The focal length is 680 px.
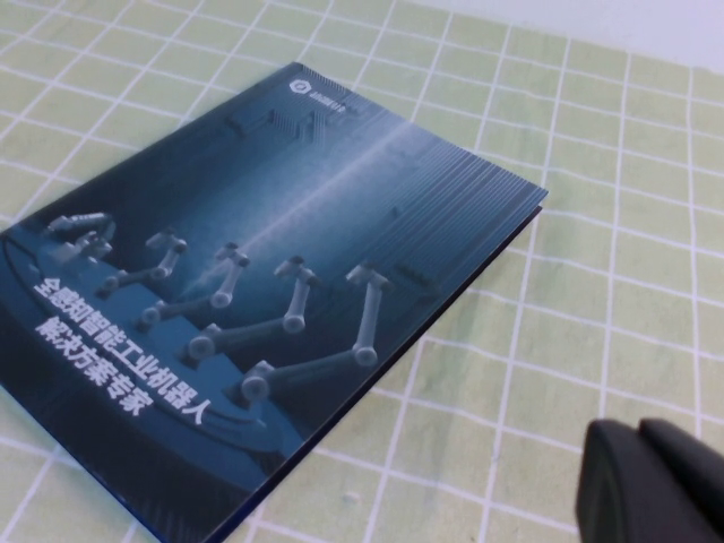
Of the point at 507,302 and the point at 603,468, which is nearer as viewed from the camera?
the point at 603,468

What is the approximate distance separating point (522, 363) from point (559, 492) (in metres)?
0.07

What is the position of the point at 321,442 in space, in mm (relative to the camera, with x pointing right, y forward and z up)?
(-18, 325, -74)

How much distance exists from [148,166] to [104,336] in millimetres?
125

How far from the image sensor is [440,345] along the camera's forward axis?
1.195 feet

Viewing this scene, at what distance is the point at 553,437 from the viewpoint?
338mm

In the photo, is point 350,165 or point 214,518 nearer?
point 214,518

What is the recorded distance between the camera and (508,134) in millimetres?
477

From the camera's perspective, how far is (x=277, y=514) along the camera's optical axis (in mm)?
304

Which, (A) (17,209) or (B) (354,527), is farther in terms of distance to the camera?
(A) (17,209)

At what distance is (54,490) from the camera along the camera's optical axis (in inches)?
11.84

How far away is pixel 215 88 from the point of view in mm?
478

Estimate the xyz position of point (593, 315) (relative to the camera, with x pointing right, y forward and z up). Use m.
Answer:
(0.131, 0.386, -0.016)

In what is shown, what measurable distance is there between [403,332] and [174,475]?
0.13 m

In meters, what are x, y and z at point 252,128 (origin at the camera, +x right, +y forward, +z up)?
(-0.070, 0.451, 0.104)

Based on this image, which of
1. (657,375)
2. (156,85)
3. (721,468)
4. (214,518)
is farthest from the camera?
(156,85)

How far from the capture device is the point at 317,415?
33.0cm

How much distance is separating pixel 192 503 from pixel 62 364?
97 mm

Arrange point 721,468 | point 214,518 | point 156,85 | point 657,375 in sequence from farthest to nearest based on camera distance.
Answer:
point 156,85 → point 657,375 → point 214,518 → point 721,468

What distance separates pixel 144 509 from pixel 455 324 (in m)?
0.18

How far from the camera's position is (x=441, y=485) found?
31.8 centimetres

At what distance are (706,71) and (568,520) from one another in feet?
1.30

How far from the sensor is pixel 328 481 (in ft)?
1.03
